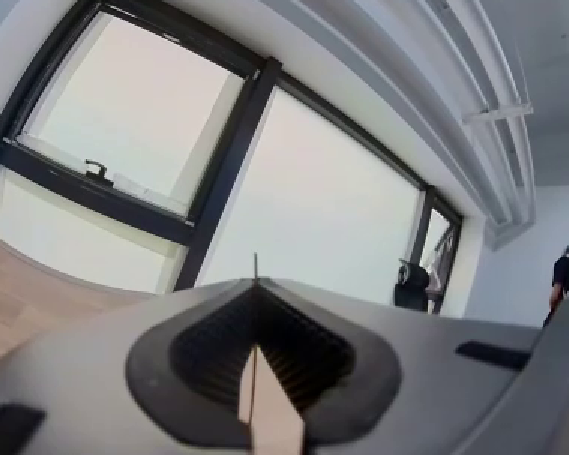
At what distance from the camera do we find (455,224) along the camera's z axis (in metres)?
2.19

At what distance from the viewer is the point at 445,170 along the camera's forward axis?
1.37 m

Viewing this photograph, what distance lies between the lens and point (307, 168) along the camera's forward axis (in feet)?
3.76

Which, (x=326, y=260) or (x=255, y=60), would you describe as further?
(x=326, y=260)

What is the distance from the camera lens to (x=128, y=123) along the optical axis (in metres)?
0.67

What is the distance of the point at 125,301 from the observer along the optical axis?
450 mm

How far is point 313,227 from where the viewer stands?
3.996ft

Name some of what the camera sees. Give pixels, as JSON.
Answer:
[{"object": "spoon", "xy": [254, 268]}]

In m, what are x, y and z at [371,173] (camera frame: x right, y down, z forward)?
(0.570, -0.330, 1.415)

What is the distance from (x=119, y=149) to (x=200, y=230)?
446 mm

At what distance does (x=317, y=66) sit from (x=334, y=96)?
0.736ft

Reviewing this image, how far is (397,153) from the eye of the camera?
1412 mm

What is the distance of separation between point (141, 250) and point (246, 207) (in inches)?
18.76

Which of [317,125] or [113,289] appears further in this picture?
[317,125]

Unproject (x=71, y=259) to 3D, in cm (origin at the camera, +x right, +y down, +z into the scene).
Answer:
(-77.7, 16.6, 64.6)

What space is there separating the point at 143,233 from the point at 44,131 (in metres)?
0.56

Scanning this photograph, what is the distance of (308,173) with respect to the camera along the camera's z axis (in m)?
1.15

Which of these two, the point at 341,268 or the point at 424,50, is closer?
the point at 424,50
